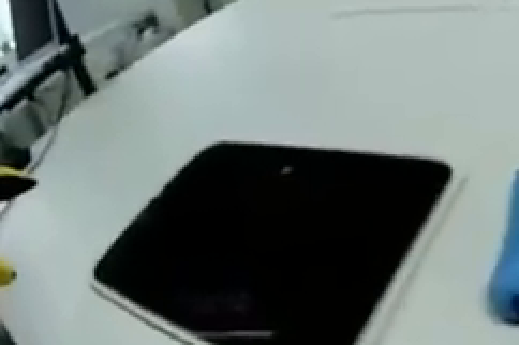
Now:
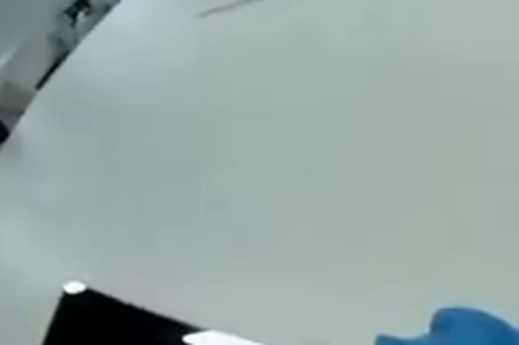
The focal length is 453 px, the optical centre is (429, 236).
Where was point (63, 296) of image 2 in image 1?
[202, 150]
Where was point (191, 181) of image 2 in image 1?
[337, 94]
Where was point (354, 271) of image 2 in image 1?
[476, 134]
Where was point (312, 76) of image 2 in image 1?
[435, 51]
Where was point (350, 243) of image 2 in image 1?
[472, 123]
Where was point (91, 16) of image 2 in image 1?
[159, 33]
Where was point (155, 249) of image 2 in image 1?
[303, 126]
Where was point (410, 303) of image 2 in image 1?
[515, 148]
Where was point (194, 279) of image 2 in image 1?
[342, 138]
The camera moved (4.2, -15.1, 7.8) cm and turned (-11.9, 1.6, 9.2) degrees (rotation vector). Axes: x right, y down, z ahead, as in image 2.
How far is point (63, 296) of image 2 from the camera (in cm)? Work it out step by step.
Same point in image 1: (202, 150)
Lens distortion: too large to triangulate
Depth ≈ 24.3 cm
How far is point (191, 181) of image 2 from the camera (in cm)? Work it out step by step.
Same point in image 1: (337, 94)
Lens distortion: too large to triangulate
Depth ≈ 27.4 cm
